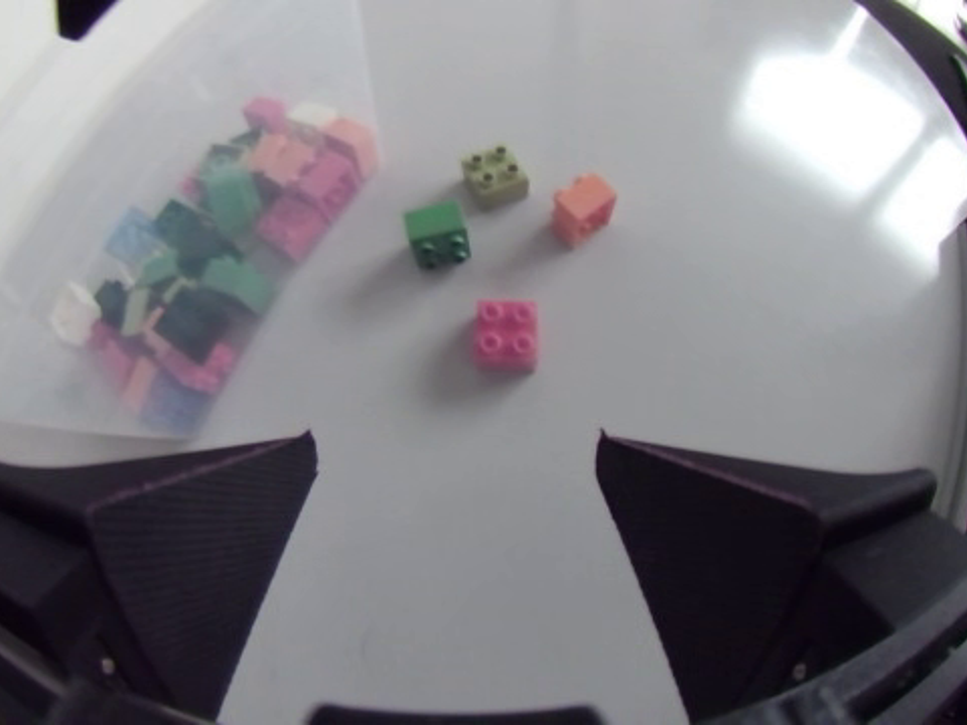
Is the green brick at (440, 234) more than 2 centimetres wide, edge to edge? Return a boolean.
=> true
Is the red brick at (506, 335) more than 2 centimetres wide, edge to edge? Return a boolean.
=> true
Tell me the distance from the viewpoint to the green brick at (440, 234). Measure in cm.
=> The depth is 23.6 centimetres.
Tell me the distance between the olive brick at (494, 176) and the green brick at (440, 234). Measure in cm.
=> It comes to 5.4 centimetres.
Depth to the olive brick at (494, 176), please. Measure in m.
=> The camera is 0.255 metres from the olive brick at (494, 176).
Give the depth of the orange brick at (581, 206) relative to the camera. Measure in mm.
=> About 233 millimetres.
